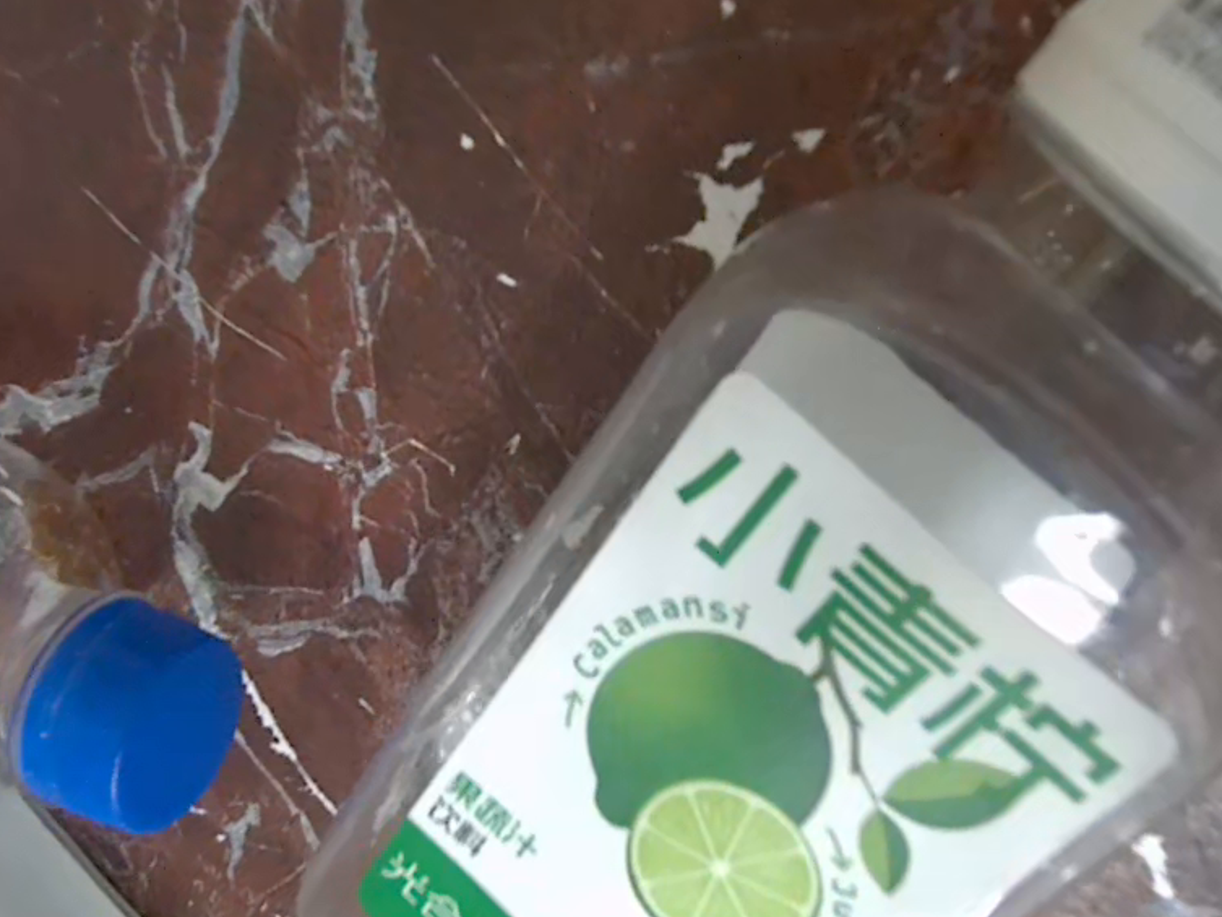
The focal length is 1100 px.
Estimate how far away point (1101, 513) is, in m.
0.096
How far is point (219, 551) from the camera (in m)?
0.197
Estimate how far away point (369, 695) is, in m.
0.194
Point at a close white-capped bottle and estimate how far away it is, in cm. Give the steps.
Pixel: (870, 638)
Edge pixels: (666, 332), (1168, 807)
Span in the image = sqrt((1168 - 666)^2 + (807 - 332)^2) = 691 px
Actual span ≈ 6.4 cm
Distance = focal length * actual span / span in the image = 1100 * 6.4 / 691 = 10.2 cm
